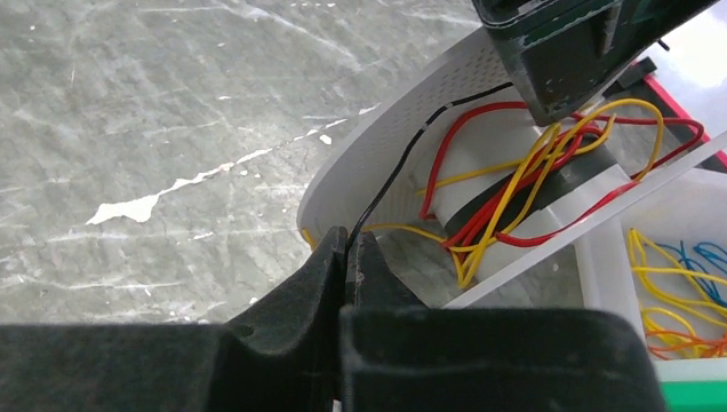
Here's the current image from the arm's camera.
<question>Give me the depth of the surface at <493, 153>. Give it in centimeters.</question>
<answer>19.6</answer>
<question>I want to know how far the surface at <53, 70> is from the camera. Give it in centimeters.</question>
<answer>31.6</answer>
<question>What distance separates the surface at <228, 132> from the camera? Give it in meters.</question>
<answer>0.325</answer>
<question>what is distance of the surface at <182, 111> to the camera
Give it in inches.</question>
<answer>12.8</answer>
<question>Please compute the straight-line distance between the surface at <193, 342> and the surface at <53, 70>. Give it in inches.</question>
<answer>13.9</answer>
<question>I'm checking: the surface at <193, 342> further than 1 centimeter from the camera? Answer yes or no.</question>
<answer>Yes</answer>
